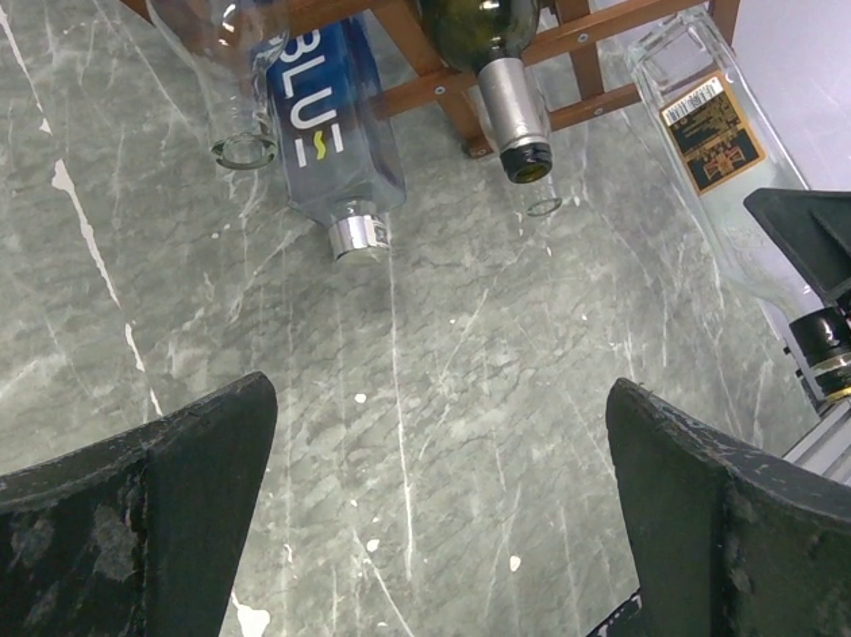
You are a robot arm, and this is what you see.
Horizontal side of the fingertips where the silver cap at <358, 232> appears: left
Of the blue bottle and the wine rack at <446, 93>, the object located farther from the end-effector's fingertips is the wine rack.
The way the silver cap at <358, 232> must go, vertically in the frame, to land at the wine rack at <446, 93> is up.
